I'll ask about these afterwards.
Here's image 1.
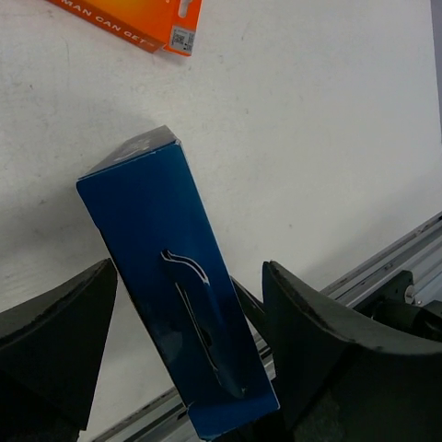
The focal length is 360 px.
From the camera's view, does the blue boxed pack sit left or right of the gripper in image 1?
left
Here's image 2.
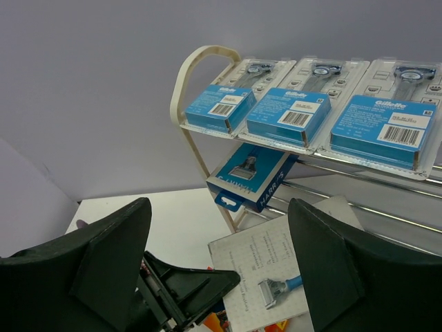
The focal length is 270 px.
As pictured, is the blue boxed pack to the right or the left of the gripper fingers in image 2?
right
